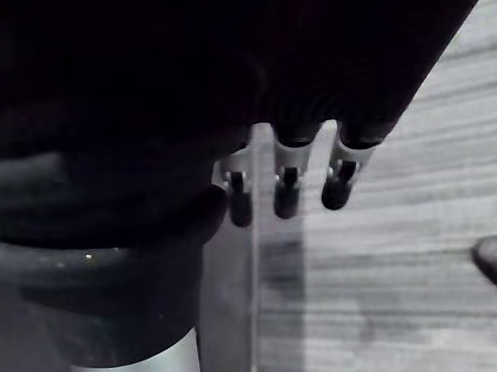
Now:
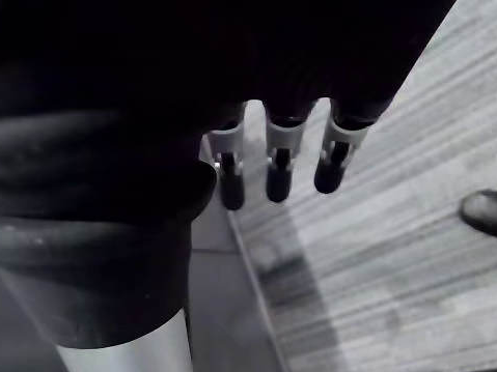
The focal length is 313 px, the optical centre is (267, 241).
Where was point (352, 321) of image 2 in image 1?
[326, 320]
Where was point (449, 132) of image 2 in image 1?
[492, 170]
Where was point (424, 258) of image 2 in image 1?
[421, 283]
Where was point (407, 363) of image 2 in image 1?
out of view
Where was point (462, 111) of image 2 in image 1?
out of view
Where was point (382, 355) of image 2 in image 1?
[343, 363]
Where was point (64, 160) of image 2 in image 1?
on the gripper
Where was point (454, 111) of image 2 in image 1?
out of view
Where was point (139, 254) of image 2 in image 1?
on the gripper
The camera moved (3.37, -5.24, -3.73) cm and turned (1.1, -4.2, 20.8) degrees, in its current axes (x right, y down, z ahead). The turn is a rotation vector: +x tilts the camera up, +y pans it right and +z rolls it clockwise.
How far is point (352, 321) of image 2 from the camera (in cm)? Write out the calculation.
Same point in image 1: (326, 320)
Lens distortion: small
Without the rotation = (326, 320) rotated by (-1.1, 4.2, -20.8) degrees = (376, 297)
Disparity in x = 376 - 352 = 24 px
Pixels from centre = 376 - 267 = 109 px
Depth = (focal length × move right - pixels from centre × move ahead) / disparity = (313 × 3.37 - 109 × (-3.73)) / 24 = (1054.81 - (-406.57)) / 24 = 1461.38 / 24 = 60.9 cm
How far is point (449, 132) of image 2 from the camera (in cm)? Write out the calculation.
Same point in image 1: (492, 170)
Lens distortion: small
Without the rotation = (492, 170) rotated by (-1.1, 4.2, -20.8) degrees = (485, 90)
Disparity in y = 90 - 132 = -42 px
Pixels from centre = 90 - 241 = -151 px
Depth = (focal length × move down - pixels from centre × move ahead) / disparity = (313 × (-5.24) - (-151) × (-3.73)) / (-42) = (-1640.12 - 563.23) / (-42) = -2203.35 / (-42) = 52.5 cm
